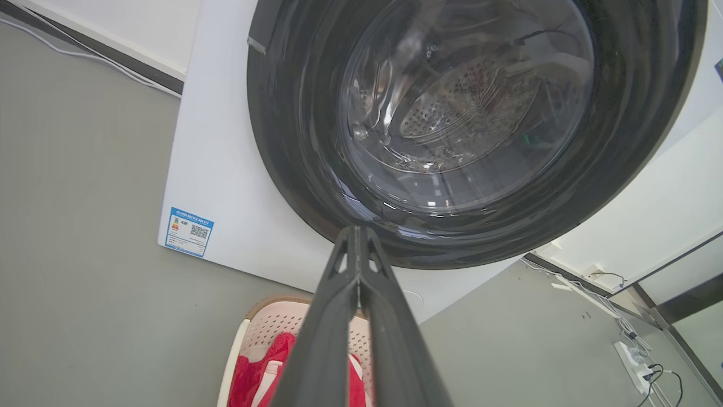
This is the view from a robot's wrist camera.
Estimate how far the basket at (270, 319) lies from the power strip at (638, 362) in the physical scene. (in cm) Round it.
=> 141 centimeters.
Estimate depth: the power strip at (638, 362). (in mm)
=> 1020 millimeters.
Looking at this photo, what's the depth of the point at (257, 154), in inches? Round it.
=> 14 inches.
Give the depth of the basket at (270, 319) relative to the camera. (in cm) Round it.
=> 41 centimeters.
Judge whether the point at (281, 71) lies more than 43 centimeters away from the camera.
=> No.
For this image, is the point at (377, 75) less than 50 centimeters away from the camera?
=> Yes.
